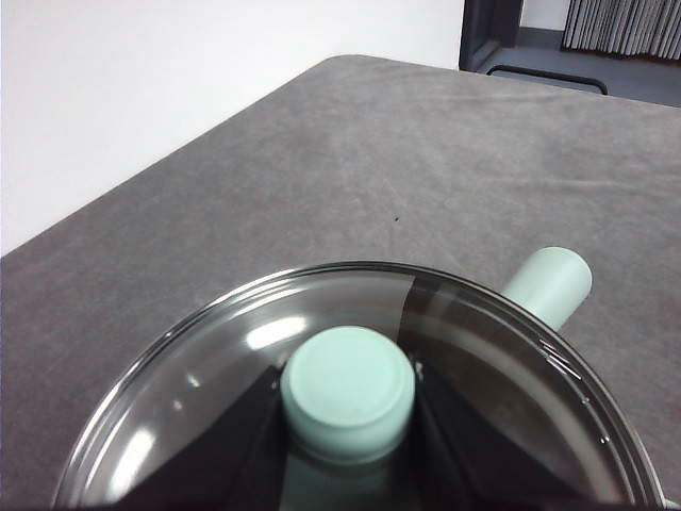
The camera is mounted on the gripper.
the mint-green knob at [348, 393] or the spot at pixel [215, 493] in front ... the spot at pixel [215, 493]
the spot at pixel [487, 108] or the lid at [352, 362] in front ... the lid at [352, 362]
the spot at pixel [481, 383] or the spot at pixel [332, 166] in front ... the spot at pixel [481, 383]
